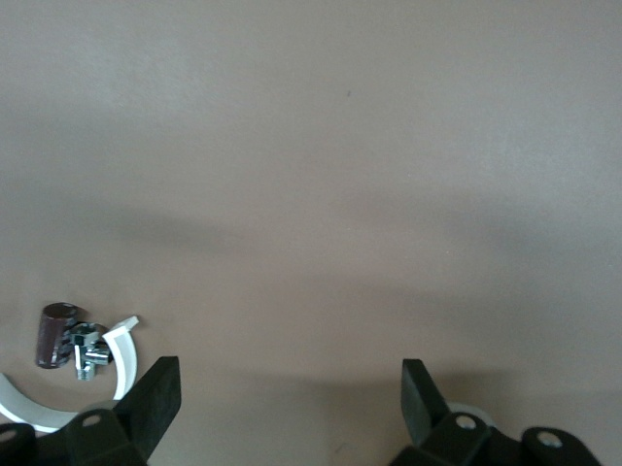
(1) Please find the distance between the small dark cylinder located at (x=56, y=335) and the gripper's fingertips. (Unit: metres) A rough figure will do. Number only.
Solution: 0.32
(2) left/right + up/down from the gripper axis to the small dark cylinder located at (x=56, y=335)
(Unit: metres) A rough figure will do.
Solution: left: 0.24, down: 0.05
